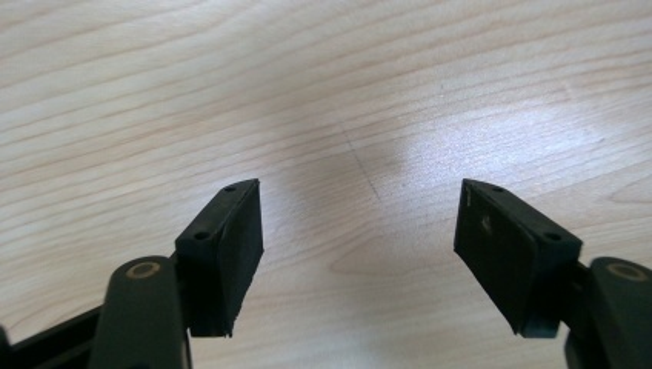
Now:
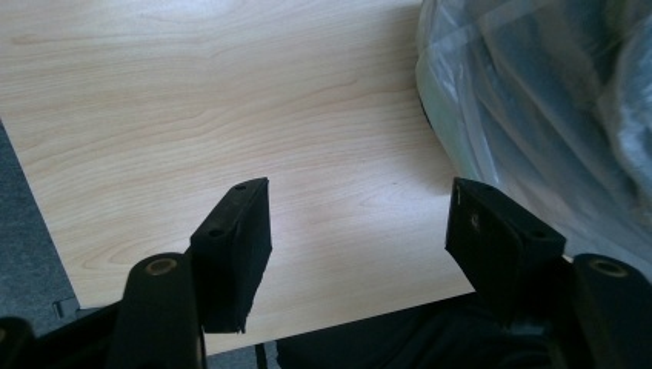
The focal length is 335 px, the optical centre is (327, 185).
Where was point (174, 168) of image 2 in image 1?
[147, 127]
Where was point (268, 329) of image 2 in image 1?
out of view
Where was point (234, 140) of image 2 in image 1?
[299, 43]
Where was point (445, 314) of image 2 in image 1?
out of view
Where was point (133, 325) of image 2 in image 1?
on the gripper
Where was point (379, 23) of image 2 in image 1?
out of view
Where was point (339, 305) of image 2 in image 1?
out of view
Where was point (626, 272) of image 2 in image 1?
on the gripper
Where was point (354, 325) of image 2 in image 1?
out of view
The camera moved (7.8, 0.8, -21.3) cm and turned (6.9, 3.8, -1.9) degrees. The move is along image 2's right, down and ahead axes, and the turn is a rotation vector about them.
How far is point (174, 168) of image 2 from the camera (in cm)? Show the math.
Match in image 1: (147, 127)
Lens distortion: small
Corrected for the turn = (147, 127) rotated by (-6.9, -3.8, 1.9) degrees = (122, 160)
Parallax in x = 122 - 174 = -52 px
Pixels from centre = 122 - 327 = -205 px
Depth = (focal length · move right - pixels from centre · move ahead) / parallax = (335 · 7.8 - (-205) · (-21.3)) / (-52) = (2613 - 4366.5) / (-52) = -1753.5 / (-52) = 33.7 cm
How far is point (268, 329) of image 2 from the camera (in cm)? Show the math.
Match in image 1: out of view, so can't triangulate
Estimated depth ≈ 38.9 cm
